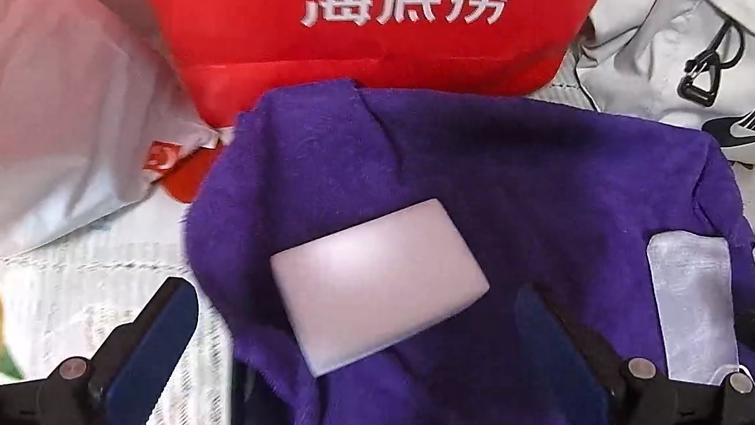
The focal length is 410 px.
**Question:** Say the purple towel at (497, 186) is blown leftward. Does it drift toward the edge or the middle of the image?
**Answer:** The middle

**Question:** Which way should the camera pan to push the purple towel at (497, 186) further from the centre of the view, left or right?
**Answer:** Left

